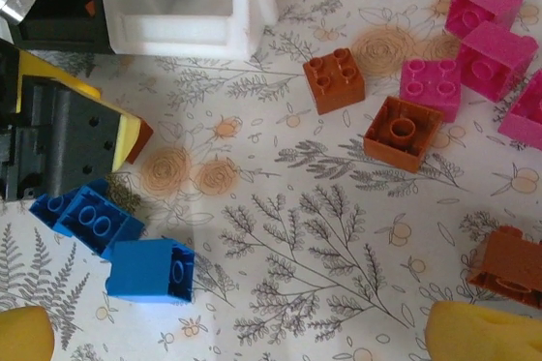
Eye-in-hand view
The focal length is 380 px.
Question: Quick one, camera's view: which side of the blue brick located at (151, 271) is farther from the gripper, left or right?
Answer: Left.

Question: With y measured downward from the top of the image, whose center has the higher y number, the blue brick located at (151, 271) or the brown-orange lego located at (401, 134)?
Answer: The blue brick.

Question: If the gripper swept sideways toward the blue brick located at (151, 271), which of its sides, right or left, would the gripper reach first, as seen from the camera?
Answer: Right.

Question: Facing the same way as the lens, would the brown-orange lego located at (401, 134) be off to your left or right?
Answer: Right.

